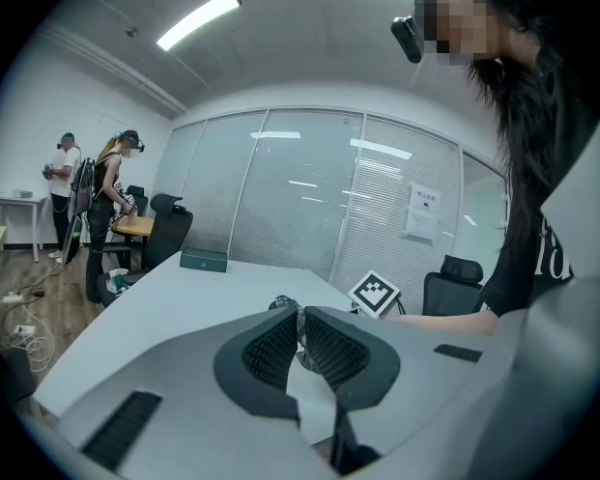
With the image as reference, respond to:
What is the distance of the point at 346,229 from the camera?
119.6 cm

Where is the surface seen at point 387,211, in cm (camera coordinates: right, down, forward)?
(74.3, -23.5, 111.2)

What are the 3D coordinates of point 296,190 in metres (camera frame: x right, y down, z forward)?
(-0.035, -0.450, 1.288)

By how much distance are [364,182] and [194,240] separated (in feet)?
6.473

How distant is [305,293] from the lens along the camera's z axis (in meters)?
0.731

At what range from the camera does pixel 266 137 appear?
134.4 centimetres

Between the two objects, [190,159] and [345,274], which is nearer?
[345,274]

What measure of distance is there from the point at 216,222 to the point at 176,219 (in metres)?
0.680

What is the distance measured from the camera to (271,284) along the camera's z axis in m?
0.740

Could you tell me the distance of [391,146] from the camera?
1076mm

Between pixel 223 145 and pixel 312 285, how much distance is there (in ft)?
6.058

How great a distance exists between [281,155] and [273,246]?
89.6 cm

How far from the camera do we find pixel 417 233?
1049 millimetres

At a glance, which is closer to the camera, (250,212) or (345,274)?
(345,274)

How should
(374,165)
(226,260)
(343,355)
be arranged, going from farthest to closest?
(374,165) > (226,260) > (343,355)

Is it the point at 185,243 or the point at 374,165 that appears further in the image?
the point at 185,243

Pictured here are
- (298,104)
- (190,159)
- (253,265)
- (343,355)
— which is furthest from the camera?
(190,159)

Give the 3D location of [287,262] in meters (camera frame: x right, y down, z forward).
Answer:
(-0.115, 0.204, 1.321)

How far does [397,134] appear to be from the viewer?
105.4 cm

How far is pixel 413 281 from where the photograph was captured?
1.066 meters

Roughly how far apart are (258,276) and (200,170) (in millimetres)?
1688

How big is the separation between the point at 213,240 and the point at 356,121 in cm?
196.8

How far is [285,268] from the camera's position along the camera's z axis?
106.6cm
